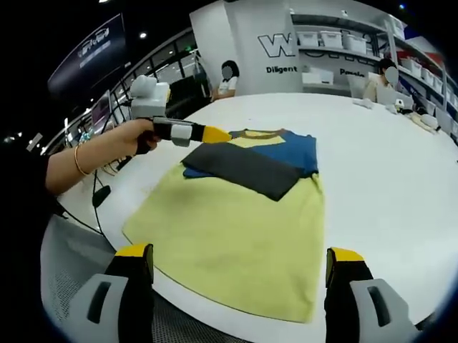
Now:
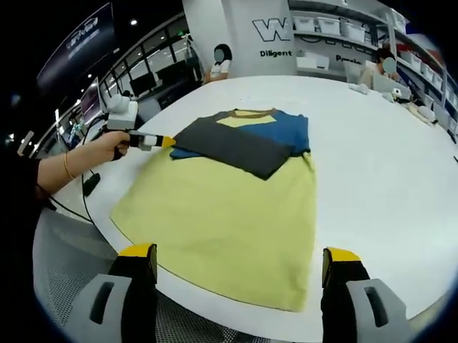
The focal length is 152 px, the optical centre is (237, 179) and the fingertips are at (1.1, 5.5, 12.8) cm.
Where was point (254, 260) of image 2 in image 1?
[264, 275]
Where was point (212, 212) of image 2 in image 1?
[225, 231]
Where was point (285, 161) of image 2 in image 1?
[295, 182]
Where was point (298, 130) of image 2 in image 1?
[306, 151]
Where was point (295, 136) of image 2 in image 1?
[304, 158]
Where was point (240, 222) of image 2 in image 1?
[252, 241]
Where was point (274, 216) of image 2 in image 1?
[285, 235]
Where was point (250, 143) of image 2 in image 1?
[261, 164]
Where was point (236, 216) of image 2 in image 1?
[248, 235]
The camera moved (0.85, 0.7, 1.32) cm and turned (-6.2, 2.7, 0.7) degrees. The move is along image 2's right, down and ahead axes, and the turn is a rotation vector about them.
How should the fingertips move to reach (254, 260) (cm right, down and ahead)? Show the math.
Same point in image 1: (264, 275)
Lens distortion: too large to triangulate
Depth by eye ≈ 15.2 cm
Right of the camera ≈ 1.9 cm
Down from the camera ≈ 9.2 cm
From the fingertips = (right, down, depth) − fingertips = (1.9, 9.2, 15.2) − (1.1, 5.5, 12.8) = (0.8, 3.7, 2.4) cm
Between the fingers? no
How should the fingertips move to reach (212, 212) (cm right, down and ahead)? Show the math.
Same point in image 1: (225, 231)
Lens distortion: small
Without the rotation = (225, 231) rotated by (6.2, -2.7, -0.7) degrees = (219, 214)
Disparity in x = 219 − 212 = 7 px, too small to triangulate
Depth by eye ≈ 20.7 cm
Right of the camera ≈ -3.4 cm
Down from the camera ≈ 4.7 cm
From the fingertips = (right, down, depth) − fingertips = (-3.4, 4.7, 20.7) − (1.1, 5.5, 12.8) = (-4.5, -0.8, 7.9) cm
Between the fingers? no
